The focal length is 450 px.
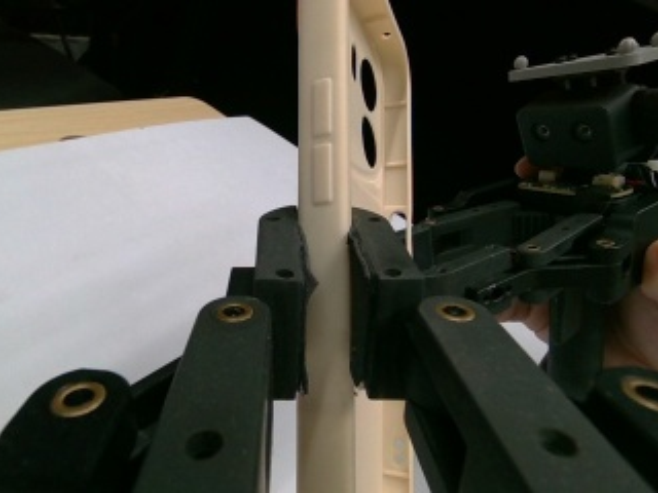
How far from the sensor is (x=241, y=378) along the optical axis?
0.060 metres

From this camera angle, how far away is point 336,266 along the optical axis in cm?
10.4

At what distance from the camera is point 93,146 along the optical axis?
1.312ft

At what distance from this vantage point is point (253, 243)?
15.57 inches

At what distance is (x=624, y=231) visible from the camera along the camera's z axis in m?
0.176

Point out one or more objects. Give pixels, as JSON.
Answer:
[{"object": "case", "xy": [350, 124]}]

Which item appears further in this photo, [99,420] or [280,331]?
[280,331]

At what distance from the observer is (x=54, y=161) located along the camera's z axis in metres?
0.360

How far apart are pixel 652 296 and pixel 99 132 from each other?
484mm

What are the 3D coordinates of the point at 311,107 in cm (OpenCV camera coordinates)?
(-0.5, -3.5, 11.2)

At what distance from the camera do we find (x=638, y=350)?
0.726 feet

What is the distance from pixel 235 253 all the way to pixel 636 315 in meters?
0.271

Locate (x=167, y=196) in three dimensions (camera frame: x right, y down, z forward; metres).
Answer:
(-0.146, -0.045, 0.392)

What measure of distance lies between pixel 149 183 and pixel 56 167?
0.076 metres

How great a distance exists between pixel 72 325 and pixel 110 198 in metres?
0.138

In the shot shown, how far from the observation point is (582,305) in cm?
20.7

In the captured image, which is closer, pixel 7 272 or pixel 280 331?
pixel 280 331

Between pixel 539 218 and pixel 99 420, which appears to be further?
pixel 539 218
